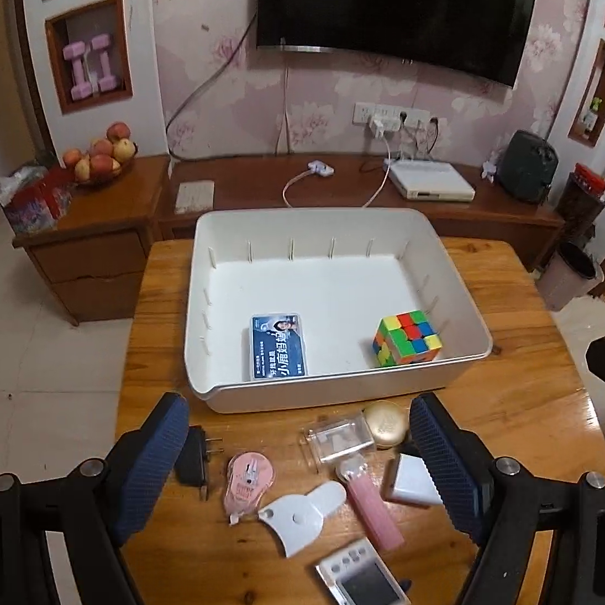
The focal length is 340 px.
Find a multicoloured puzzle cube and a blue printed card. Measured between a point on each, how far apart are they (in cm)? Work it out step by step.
Multicoloured puzzle cube: at (407, 337), depth ~ 35.0 cm
Blue printed card: at (279, 346), depth ~ 35.8 cm
Offset in the image plane ~ 13.7 cm
Depth offset = 35.8 - 35.0 = 0.8 cm
Total distance = sqrt(offset in the image plane**2 + depth offset**2) = sqrt(13.7**2 + 0.8**2) = 13.7 cm
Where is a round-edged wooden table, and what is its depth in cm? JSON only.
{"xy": [505, 414], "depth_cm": 35.2}
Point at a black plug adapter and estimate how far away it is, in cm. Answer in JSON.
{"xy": [193, 461], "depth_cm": 28.7}
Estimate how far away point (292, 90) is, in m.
1.042
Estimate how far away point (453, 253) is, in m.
0.528
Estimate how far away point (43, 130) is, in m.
1.777
